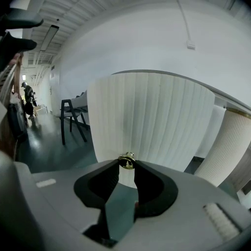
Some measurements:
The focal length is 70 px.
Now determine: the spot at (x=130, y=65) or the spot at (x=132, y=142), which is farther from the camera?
the spot at (x=130, y=65)
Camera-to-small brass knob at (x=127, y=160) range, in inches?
4.0 inches
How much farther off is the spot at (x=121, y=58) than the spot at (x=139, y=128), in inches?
24.6 inches
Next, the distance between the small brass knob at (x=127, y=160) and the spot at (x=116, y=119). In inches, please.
2.4 inches
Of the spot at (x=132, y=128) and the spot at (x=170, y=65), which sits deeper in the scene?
the spot at (x=170, y=65)
